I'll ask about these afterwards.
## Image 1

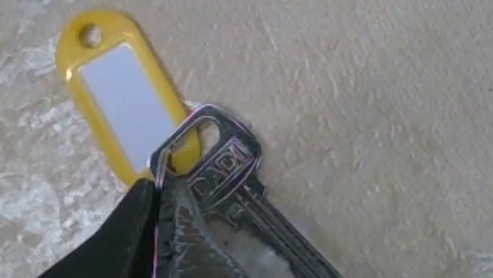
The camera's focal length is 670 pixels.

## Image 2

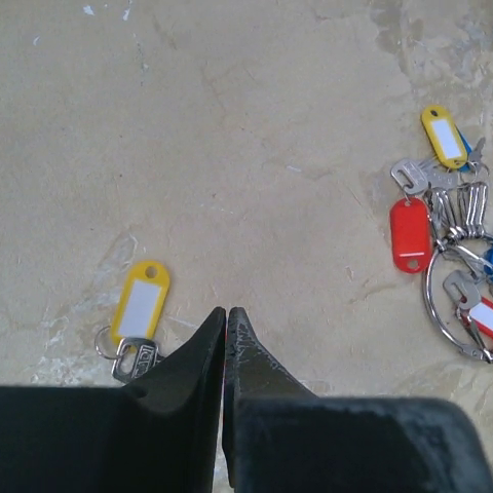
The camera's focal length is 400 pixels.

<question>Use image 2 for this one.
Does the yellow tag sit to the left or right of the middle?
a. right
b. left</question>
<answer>a.</answer>
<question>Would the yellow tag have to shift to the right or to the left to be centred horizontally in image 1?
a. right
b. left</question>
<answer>a.</answer>
